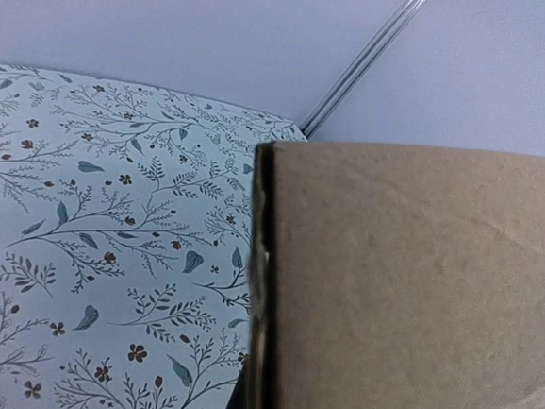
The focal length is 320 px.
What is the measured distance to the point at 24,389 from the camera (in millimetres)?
154

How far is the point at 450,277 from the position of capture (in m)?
0.044

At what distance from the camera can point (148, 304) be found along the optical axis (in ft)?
0.876

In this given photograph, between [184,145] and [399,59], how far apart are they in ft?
1.803

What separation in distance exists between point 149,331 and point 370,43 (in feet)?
2.489

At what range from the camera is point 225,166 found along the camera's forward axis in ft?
1.600

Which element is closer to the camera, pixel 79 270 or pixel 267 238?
pixel 267 238

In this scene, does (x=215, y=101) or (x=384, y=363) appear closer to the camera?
(x=384, y=363)

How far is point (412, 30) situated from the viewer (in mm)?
645

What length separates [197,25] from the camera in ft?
1.555

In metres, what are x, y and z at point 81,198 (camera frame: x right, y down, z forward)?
(-0.198, -0.006, 0.293)

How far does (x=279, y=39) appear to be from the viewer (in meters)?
0.581

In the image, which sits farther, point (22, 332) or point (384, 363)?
point (22, 332)

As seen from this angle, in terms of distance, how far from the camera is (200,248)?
351 mm

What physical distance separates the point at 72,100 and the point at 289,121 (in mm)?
532

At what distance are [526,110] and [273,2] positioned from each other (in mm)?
532

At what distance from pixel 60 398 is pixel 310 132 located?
80.0 centimetres

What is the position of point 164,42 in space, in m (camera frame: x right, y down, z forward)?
(-0.180, -0.270, 0.471)

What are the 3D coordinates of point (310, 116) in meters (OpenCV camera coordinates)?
(0.101, -0.232, 0.824)

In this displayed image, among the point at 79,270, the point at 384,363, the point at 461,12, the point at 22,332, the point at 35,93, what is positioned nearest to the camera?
the point at 384,363

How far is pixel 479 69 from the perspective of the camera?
54.5cm

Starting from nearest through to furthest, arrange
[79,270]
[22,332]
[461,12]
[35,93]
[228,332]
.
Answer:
[22,332]
[79,270]
[228,332]
[35,93]
[461,12]

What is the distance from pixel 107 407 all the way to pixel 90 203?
0.200m
